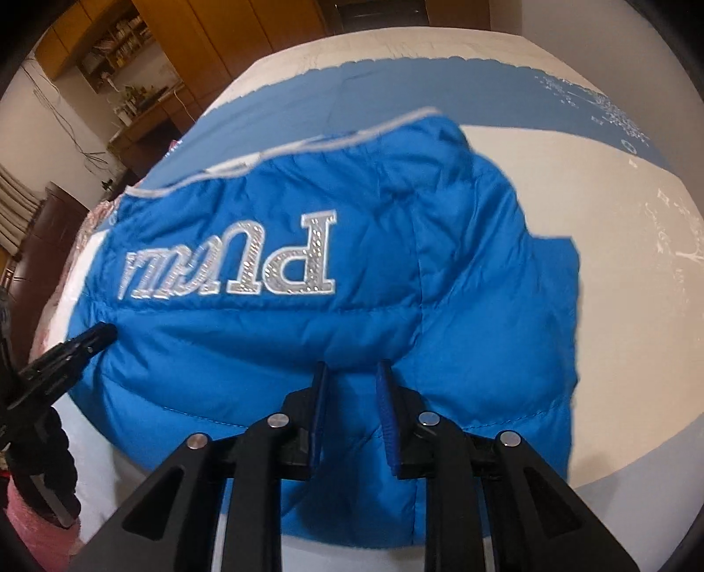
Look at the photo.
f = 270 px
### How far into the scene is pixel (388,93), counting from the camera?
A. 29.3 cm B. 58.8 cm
A.

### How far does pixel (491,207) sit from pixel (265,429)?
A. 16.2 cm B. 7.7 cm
A.

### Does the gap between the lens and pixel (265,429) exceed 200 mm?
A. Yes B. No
B.

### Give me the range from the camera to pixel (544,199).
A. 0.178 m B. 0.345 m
A.

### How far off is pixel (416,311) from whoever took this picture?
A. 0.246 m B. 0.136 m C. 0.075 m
B.

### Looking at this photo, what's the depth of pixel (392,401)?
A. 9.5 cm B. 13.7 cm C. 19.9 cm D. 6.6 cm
A.

